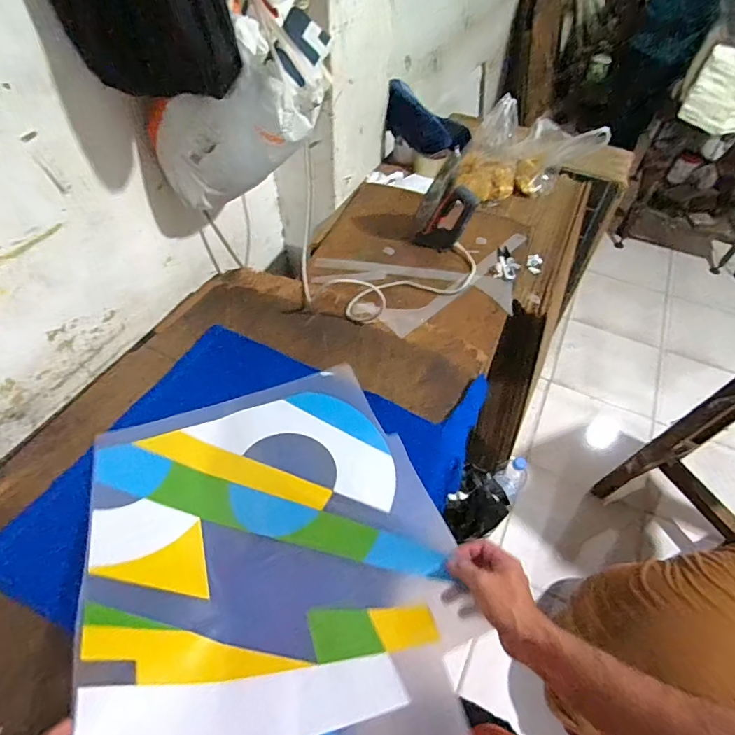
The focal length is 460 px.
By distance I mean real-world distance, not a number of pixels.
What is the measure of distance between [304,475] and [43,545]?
0.360m

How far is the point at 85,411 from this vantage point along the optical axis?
2.552ft

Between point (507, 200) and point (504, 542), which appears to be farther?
point (504, 542)

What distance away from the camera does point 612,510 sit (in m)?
1.511

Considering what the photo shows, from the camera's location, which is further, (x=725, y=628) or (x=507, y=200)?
(x=507, y=200)

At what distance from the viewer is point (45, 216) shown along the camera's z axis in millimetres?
694

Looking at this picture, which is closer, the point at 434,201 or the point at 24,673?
the point at 24,673

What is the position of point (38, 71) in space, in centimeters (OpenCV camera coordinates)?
(-44.2, -39.7, 61.1)

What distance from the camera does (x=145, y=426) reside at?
0.749 meters

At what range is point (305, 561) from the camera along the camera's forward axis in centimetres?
61.0

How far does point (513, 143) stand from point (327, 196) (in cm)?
49.9

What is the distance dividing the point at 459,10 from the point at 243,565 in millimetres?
2377

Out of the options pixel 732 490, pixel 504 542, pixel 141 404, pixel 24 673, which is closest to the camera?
pixel 24 673

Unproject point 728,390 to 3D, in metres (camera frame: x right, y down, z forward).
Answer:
(0.822, 0.052, 1.037)

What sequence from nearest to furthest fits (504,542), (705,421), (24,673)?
(24,673) < (705,421) < (504,542)

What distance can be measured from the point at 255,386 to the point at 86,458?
0.921ft

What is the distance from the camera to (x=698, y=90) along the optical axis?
5.583 ft

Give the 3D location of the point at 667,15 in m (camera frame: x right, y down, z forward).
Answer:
(1.288, -1.513, 1.954)

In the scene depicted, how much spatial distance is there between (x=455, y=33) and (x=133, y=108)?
6.067 feet

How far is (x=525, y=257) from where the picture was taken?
104.9cm

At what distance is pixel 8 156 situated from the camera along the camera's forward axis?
0.618m

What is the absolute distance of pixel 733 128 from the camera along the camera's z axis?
1757mm

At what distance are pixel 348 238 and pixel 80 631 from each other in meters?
0.870
